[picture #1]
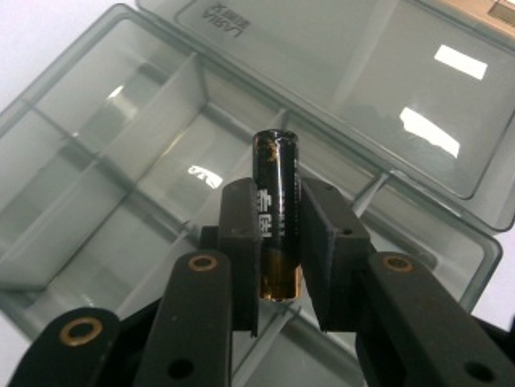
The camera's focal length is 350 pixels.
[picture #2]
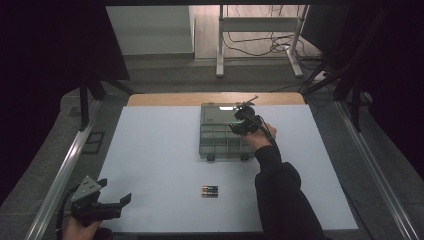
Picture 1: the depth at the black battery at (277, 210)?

around 4in

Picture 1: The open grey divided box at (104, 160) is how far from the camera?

around 6in

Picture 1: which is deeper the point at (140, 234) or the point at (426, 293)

the point at (140, 234)

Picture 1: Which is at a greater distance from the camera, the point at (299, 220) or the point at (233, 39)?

the point at (233, 39)

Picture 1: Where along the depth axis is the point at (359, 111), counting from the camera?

around 7in

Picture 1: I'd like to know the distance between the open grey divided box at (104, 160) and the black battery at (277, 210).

around 3in

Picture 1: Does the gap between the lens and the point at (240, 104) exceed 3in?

yes

